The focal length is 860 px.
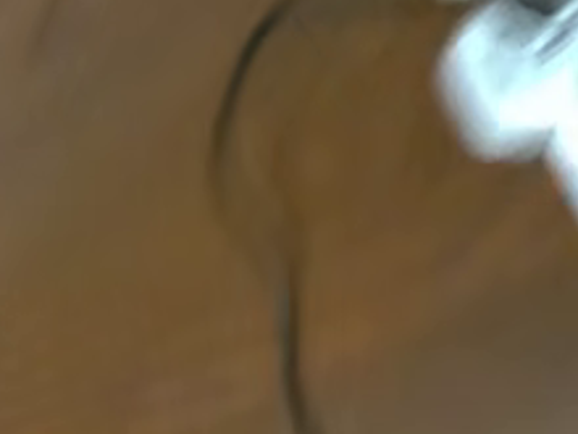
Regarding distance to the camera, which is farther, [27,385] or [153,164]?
[27,385]

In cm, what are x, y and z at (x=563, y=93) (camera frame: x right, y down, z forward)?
(9.3, -4.2, 28.0)

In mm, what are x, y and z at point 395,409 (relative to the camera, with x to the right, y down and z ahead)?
(48, 86, 378)

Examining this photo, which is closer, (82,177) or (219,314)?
(219,314)

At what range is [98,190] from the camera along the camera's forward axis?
0.49 m

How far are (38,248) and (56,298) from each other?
0.03 m

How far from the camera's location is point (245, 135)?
427mm

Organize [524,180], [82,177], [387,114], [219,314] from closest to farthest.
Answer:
1. [524,180]
2. [387,114]
3. [219,314]
4. [82,177]

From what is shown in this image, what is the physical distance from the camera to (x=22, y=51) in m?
0.52

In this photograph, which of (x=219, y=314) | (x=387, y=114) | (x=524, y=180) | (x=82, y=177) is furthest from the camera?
(x=82, y=177)

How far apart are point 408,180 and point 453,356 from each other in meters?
0.08

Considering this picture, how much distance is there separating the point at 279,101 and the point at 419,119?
7.6 cm

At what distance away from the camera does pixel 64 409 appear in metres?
0.50

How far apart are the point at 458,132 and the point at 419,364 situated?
0.10 metres

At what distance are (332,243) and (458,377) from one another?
0.09 metres

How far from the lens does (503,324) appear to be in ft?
1.14

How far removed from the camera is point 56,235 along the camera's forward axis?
0.51m

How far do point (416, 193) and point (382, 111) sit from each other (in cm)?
4.0

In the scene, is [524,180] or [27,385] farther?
[27,385]

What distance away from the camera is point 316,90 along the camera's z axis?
0.40 meters

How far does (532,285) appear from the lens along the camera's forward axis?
34.0 centimetres

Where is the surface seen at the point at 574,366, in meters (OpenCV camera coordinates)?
(0.115, 0.060, 0.329)

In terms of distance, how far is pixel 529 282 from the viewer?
34.0cm
